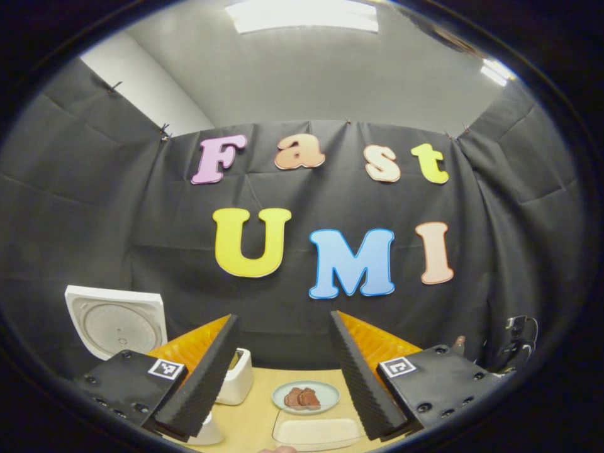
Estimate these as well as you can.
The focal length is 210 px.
Camera-to-surface at x=323, y=82 range?
Answer: 1753 millimeters
Find which of the surface at x=425, y=203 and the surface at x=165, y=141 lies farther from the camera.
Answer: The surface at x=165, y=141
Farther one, the surface at x=256, y=353 or the surface at x=184, y=221?
Answer: The surface at x=184, y=221
What is the direct line distance between the surface at x=425, y=203 and the surface at x=312, y=296?
Answer: 688 millimeters
How much distance separates the camera from the surface at x=401, y=284?
Answer: 734 millimeters
Determine the distance from the surface at x=323, y=82 to the surface at x=184, y=221.
Answer: 2233 millimeters
